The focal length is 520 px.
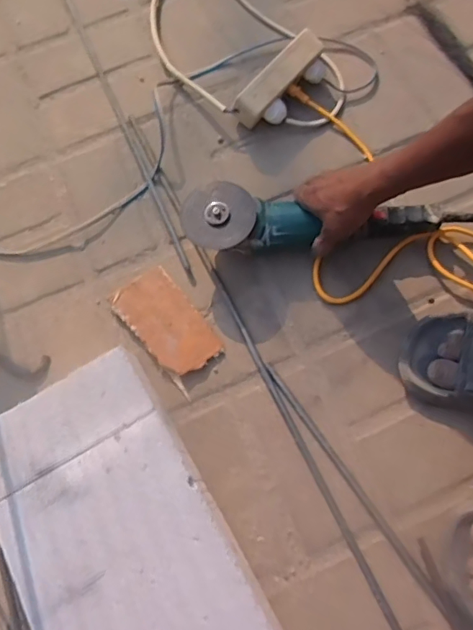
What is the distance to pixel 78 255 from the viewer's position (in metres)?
0.71

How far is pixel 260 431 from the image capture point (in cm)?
63.8

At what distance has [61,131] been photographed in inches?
30.35

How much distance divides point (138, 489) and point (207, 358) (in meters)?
0.17

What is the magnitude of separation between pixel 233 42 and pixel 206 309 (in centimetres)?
42.0

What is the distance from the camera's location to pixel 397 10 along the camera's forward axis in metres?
0.77

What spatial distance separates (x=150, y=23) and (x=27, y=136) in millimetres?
267

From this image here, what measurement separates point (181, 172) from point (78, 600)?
53.1cm

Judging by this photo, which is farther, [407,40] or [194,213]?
[407,40]

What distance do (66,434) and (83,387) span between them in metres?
0.05

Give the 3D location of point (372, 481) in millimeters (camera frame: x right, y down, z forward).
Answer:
(156, 189, 603)

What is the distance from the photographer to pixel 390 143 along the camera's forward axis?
0.71 m

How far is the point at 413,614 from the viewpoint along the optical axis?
0.57 m

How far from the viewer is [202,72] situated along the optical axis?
770mm

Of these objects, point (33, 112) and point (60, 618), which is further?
point (33, 112)

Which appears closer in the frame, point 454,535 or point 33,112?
point 454,535

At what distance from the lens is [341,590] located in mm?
585

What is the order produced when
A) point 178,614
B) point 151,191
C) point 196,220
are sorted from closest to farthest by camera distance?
point 178,614
point 196,220
point 151,191

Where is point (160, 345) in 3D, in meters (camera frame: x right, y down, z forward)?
(-0.097, 0.038, 0.662)

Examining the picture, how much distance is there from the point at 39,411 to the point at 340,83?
606mm

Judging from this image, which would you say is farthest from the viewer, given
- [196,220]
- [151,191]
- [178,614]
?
[151,191]

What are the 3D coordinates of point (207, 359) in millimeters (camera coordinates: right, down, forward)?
(-36, 55, 655)

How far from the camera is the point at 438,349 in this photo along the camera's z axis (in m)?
0.61
